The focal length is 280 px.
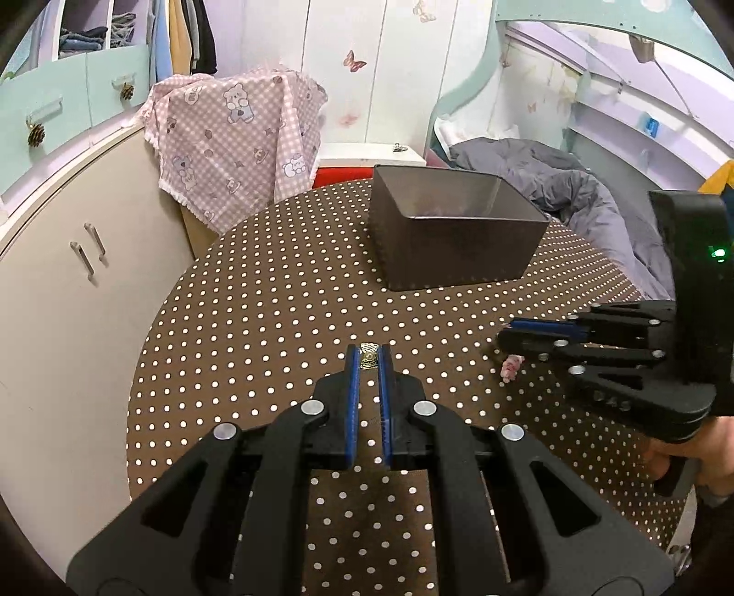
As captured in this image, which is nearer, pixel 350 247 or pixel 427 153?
pixel 350 247

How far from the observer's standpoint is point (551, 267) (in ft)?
0.886

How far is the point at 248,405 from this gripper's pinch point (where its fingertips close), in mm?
78

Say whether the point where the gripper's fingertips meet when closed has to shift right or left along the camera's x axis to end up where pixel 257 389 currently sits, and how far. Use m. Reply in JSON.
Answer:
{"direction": "left", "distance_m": 0.065}

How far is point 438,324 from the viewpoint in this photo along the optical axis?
7.88 inches

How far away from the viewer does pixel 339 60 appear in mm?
1138

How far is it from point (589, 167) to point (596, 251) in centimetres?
184.5

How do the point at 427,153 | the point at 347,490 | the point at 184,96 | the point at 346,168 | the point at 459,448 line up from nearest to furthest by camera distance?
the point at 459,448, the point at 347,490, the point at 184,96, the point at 346,168, the point at 427,153

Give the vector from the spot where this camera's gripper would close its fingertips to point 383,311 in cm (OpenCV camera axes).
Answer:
(1.1, -1.5, 7.5)

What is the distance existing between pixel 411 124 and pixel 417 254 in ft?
5.178

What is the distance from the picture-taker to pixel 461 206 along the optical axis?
28.7cm

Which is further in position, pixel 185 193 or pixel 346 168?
pixel 346 168

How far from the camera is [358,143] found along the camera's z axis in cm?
147.2

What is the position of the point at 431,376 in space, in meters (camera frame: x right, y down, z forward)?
(0.040, 0.058, 0.169)

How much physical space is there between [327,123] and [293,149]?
79.9 cm

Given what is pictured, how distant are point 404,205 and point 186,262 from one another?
3.408ft

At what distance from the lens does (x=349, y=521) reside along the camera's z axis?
101 millimetres

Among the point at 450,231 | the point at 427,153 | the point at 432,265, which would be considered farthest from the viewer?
the point at 427,153

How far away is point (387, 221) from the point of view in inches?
8.16

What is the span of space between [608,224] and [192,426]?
1070mm

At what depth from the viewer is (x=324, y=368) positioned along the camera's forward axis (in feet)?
0.547

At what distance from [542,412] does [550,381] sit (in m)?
0.029

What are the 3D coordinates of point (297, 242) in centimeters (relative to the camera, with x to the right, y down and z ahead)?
(-6.5, -3.8, 25.4)

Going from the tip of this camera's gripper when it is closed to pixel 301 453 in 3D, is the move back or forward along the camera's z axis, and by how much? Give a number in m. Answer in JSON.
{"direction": "back", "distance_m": 0.069}

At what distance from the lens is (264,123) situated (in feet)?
2.334

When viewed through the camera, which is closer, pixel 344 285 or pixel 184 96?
pixel 344 285

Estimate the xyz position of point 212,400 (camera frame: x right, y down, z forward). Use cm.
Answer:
(-9.2, 6.9, 13.9)
